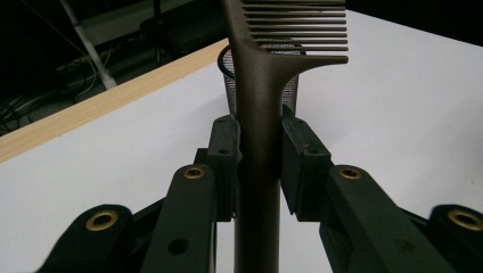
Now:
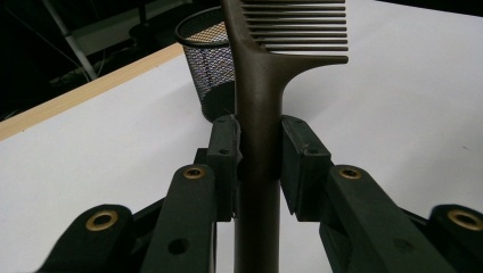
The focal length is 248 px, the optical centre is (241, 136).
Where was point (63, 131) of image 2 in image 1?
[99, 139]
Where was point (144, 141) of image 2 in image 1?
[179, 156]
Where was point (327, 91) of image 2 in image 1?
[349, 117]
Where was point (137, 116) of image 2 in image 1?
[169, 129]
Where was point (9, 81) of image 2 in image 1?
[17, 67]
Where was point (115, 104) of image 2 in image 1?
[147, 114]
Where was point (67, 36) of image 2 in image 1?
[77, 26]
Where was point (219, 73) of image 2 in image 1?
hidden
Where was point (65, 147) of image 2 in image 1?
[103, 156]
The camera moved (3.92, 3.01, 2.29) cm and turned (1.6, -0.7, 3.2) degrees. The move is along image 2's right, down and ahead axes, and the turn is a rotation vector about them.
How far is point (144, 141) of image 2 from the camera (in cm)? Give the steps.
Same point in image 1: (179, 156)
Lens distortion: small
Without the rotation = (179, 156) rotated by (-1.6, 0.7, -3.2) degrees = (183, 166)
Shift in x = 183 - 144 = 39 px
Pixels from centre = 183 - 241 = -58 px
Depth = (focal length · move right - pixels from centre · move ahead) / shift = (248 · 3.92 - (-58) · 2.29) / 39 = (972.16 - (-132.82)) / 39 = 1104.98 / 39 = 28.3 cm
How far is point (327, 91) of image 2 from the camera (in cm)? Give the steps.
Same point in image 1: (349, 117)
Lens distortion: small
Without the rotation = (349, 117) rotated by (-1.6, 0.7, -3.2) degrees = (351, 118)
Shift in y = 118 - 91 = 27 px
Pixels from centre = 118 - 136 = -18 px
Depth = (focal length · move down - pixels from centre · move ahead) / shift = (248 · 3.01 - (-18) · 2.29) / 27 = (746.48 - (-41.22)) / 27 = 787.7 / 27 = 29.2 cm
